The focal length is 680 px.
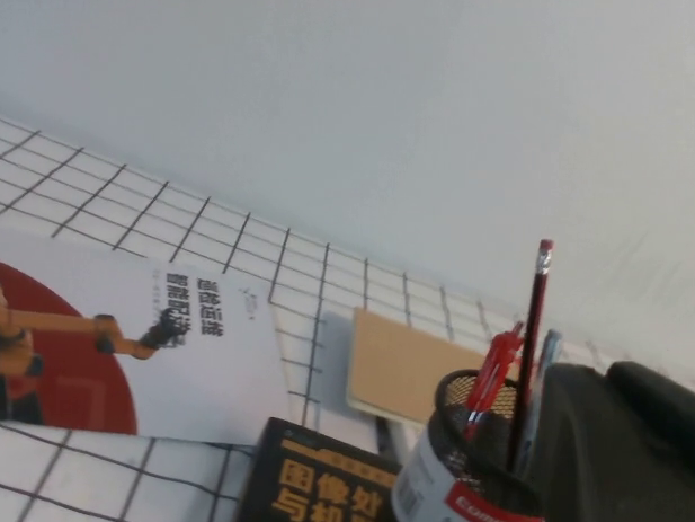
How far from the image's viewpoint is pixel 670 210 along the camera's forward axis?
0.77 meters

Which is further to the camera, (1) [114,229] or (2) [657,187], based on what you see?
(2) [657,187]

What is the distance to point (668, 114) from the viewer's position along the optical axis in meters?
0.72

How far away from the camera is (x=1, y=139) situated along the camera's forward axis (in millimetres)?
718

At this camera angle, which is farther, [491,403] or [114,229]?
[114,229]

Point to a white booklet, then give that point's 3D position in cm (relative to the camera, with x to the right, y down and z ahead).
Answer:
(152,352), at (-14.5, 6.8, 51.2)

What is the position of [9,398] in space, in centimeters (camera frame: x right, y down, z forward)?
(-20.9, 8.5, 42.5)

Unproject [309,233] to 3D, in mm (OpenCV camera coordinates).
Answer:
(-45, -32, 812)

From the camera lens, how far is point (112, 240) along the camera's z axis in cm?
63.0

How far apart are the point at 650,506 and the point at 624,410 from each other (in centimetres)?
2.8

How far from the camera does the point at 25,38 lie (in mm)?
727

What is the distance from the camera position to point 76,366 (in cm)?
46.9

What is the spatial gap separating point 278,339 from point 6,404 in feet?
0.75

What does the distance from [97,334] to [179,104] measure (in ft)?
1.09

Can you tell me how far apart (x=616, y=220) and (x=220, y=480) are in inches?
21.70

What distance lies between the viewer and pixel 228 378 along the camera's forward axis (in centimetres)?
52.0

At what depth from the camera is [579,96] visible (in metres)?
0.72

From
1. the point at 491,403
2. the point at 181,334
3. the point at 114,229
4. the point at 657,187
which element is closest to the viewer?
the point at 491,403
